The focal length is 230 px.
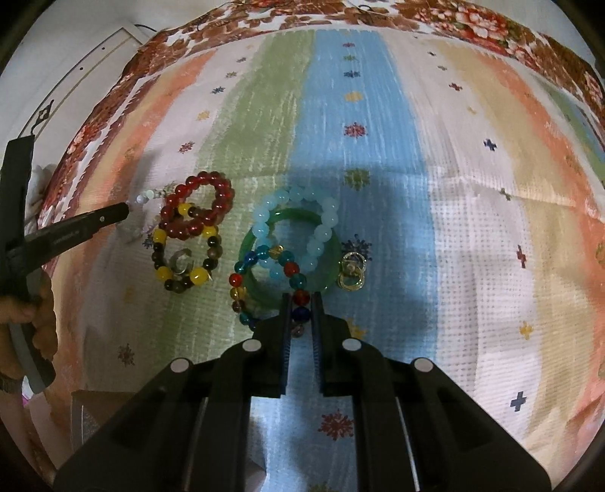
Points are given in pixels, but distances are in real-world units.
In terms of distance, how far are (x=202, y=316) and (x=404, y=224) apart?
16.1 cm

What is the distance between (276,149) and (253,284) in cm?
12.4

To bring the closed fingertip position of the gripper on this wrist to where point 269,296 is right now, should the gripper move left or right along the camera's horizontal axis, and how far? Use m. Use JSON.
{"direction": "left", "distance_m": 0.024}

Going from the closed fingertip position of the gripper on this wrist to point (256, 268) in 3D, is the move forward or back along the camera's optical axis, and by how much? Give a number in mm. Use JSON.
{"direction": "forward", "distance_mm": 35}

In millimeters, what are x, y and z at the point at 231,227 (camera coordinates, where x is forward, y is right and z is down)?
(180, -57, -14)

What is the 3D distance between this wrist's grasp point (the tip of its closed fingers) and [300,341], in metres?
0.03

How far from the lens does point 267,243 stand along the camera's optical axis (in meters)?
0.16

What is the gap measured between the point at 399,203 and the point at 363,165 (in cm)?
4.4

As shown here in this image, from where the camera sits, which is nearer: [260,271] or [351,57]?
[260,271]

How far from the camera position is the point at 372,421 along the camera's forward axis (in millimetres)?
45

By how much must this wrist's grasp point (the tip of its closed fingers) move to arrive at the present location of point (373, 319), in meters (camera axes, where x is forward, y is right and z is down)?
(0.006, 0.043, 0.010)

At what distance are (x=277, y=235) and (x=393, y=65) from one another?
0.29 m

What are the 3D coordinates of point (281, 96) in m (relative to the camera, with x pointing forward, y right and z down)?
(0.236, -0.025, -0.177)

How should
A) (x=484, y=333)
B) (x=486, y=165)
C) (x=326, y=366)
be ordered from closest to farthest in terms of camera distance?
(x=326, y=366) → (x=484, y=333) → (x=486, y=165)

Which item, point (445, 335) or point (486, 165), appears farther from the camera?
point (486, 165)

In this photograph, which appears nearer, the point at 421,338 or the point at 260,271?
the point at 421,338

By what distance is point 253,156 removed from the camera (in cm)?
20.4

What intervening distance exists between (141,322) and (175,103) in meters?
0.34

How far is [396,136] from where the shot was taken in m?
0.18

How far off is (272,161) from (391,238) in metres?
0.12

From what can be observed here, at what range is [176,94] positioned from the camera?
305 millimetres

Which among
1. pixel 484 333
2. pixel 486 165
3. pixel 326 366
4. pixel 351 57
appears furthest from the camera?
pixel 351 57

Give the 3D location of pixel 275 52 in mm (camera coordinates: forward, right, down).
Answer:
(295, -46, -328)

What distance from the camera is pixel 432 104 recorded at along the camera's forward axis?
19.2 cm

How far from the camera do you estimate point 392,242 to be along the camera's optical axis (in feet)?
0.50

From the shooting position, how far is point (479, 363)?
105 mm

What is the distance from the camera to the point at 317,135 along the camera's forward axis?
0.653 ft
